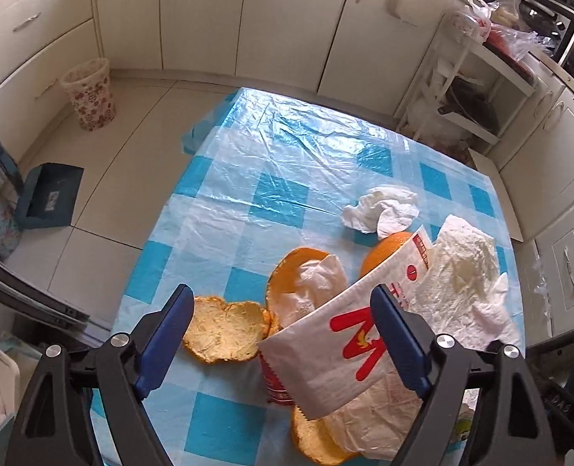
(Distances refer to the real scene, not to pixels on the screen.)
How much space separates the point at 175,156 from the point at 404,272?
2.743ft

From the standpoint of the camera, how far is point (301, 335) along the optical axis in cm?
12.8

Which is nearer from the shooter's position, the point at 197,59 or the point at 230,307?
the point at 230,307

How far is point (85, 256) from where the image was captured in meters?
0.57

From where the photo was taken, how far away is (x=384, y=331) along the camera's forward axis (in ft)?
0.31

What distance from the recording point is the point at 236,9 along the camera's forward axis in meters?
0.69

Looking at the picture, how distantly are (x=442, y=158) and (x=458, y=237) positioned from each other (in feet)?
0.92

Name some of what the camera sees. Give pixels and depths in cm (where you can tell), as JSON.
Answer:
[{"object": "floral waste bin", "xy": [91, 92], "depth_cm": 64.2}, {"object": "blue-and-white checked table", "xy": [239, 197], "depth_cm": 25.7}, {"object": "dark dustpan", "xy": [48, 197]}, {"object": "cluttered shelf", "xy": [471, 105], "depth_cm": 71.7}, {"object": "large white paper towel", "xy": [467, 264], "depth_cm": 15.8}, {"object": "red letter", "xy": [369, 369], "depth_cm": 13.2}]

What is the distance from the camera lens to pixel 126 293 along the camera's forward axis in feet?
0.61

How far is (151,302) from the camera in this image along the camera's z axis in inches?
7.43

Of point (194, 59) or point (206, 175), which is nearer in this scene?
point (206, 175)

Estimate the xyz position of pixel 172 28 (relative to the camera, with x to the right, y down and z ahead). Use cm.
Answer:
(-47.7, -84.7, 74.5)

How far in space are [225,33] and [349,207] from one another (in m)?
0.98

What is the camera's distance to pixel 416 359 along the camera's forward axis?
68mm

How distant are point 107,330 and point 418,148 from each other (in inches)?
30.50

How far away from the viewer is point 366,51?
2.565 feet

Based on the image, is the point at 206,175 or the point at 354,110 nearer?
the point at 206,175

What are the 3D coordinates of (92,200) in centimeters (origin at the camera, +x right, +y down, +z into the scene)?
(-62.3, -9.5, 65.3)
